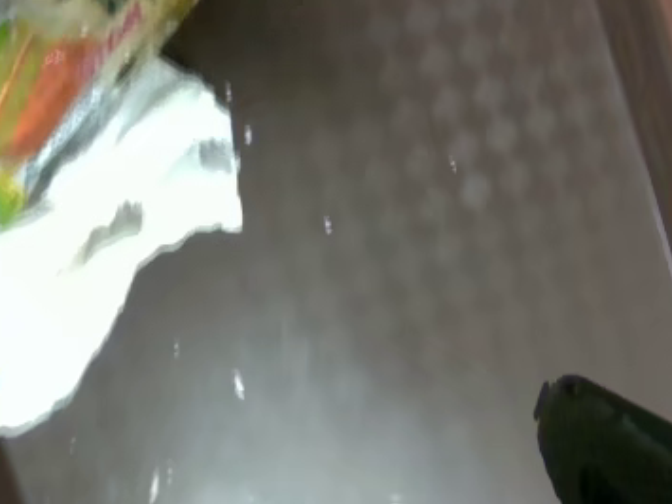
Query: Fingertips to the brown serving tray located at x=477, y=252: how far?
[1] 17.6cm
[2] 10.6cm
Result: 1
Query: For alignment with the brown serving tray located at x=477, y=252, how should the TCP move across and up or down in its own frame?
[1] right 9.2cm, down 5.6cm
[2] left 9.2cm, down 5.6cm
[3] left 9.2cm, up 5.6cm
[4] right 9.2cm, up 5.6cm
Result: 1
